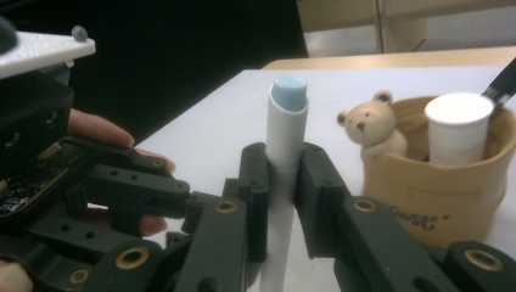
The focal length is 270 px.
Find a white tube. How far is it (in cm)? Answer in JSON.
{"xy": [458, 128], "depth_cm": 12.4}
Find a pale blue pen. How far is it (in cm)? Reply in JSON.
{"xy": [286, 128], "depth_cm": 8.4}
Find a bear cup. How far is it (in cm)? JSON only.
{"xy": [438, 183], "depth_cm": 13.7}
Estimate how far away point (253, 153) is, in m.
0.095
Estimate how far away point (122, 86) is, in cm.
79.6
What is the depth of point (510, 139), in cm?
13.3
